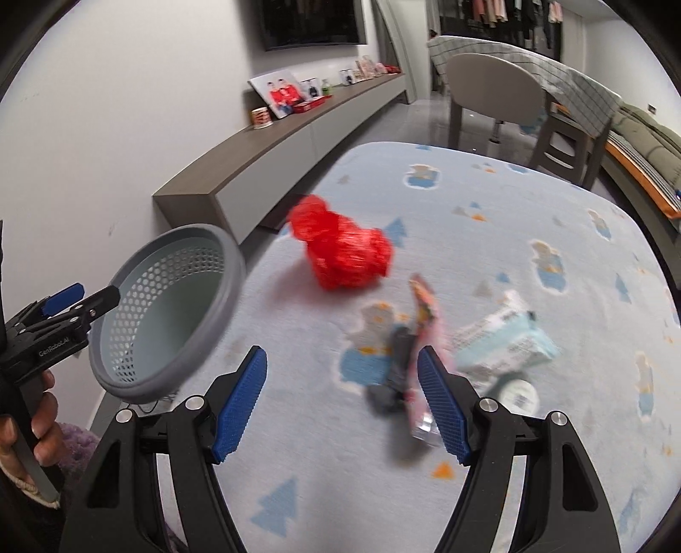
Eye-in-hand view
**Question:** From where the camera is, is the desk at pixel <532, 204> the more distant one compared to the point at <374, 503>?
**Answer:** yes

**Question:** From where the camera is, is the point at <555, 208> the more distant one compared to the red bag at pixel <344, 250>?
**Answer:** yes

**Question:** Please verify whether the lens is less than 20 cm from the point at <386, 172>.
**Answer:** no

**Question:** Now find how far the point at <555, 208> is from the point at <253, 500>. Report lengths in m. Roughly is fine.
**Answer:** Close to 0.54 m.

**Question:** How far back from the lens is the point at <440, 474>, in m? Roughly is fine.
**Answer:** About 0.15 m.

